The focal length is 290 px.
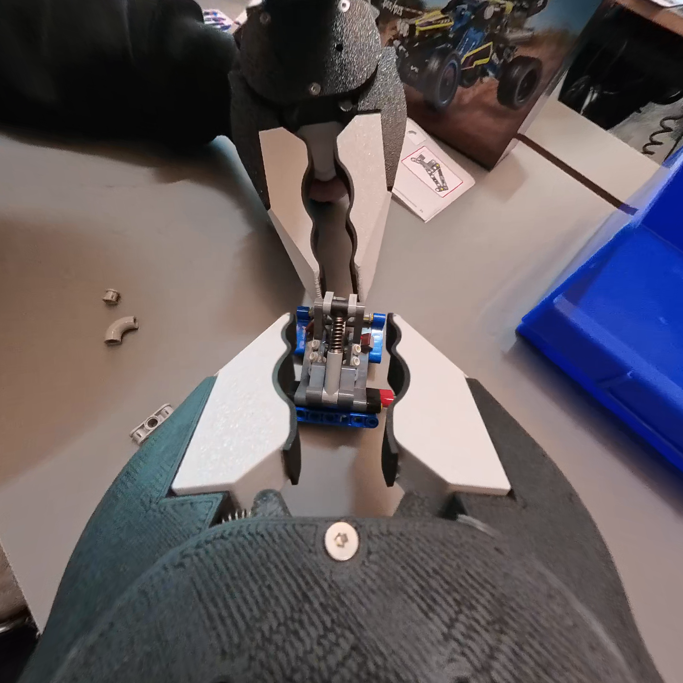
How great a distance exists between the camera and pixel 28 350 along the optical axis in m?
0.17

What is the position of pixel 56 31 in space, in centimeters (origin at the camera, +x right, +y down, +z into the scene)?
(-19.5, -21.2, 19.6)

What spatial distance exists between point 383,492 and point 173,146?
1.084 feet

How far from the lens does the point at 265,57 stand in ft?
0.48

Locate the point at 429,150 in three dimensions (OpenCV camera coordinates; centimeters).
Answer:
(9.6, -21.0, 31.5)

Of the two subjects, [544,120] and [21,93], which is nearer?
[21,93]

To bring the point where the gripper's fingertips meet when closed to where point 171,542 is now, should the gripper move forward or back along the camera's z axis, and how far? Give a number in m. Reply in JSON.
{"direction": "back", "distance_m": 0.100}

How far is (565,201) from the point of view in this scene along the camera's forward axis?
332mm

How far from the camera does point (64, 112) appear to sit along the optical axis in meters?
0.23

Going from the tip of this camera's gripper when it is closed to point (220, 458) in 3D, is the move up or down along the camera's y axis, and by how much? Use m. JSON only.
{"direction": "down", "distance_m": 0.042}

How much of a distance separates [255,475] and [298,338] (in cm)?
12.2

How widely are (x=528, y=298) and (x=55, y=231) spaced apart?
0.37 metres

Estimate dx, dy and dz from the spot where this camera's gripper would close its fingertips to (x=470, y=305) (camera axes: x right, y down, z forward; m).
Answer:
(0.107, -0.016, 0.086)

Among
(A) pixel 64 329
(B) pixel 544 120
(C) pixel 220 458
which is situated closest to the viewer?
(C) pixel 220 458

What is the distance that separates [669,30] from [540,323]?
163.5cm

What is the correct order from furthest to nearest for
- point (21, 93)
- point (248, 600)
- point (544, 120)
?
point (544, 120) > point (21, 93) > point (248, 600)

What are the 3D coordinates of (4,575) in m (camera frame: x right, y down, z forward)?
(-0.211, 0.146, 0.180)

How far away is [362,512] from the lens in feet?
0.52

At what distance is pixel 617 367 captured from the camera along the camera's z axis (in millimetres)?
176

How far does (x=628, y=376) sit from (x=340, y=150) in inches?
8.39

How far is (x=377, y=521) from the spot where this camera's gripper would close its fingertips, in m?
0.11

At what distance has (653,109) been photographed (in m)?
1.43

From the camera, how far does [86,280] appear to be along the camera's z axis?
0.19m

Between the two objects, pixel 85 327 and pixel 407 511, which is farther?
pixel 85 327

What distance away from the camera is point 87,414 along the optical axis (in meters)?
0.16

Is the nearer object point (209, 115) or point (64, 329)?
point (64, 329)

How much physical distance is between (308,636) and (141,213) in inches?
10.80
